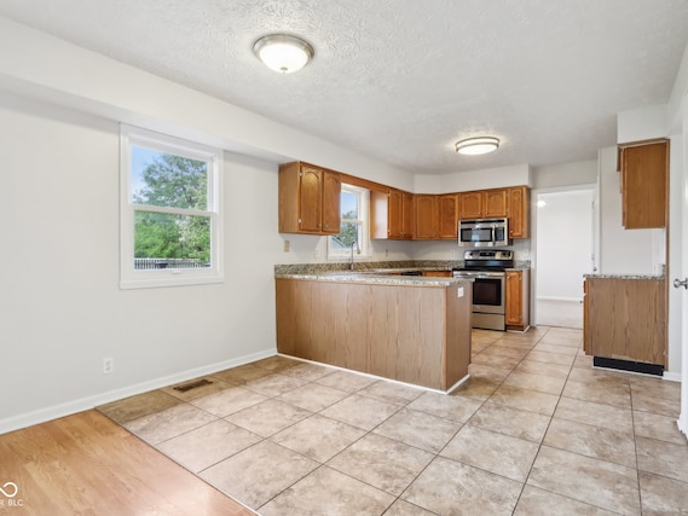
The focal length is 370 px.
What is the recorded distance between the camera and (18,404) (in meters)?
2.54

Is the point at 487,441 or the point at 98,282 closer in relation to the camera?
the point at 487,441

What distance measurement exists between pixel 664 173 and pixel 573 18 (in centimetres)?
205

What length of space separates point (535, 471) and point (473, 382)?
4.59ft

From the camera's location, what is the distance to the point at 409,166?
5.78 meters

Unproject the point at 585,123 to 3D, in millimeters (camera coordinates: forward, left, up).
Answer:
(3752, -2486, 1376)

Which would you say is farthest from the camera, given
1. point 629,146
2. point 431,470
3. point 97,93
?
point 629,146

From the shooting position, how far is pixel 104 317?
2.94m

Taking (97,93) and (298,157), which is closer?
(97,93)

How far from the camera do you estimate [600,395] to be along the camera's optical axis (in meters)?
2.96

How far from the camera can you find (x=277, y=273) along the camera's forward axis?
14.2 feet

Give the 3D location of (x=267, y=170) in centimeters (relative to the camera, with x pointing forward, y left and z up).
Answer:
(422, 85, 98)

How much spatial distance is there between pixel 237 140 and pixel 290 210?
100cm

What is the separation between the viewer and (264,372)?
3.68m

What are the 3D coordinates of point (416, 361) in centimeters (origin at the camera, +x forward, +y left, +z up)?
(321, -63, -90)

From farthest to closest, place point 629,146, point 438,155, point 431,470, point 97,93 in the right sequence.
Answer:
1. point 438,155
2. point 629,146
3. point 97,93
4. point 431,470

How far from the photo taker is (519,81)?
9.39 ft

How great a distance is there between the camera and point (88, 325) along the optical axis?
286 centimetres

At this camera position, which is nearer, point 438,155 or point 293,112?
point 293,112

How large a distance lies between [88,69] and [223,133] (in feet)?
3.39

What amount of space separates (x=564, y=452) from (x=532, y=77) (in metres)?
2.60

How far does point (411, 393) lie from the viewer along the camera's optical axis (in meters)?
3.08

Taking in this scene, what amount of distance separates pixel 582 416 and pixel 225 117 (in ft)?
12.2
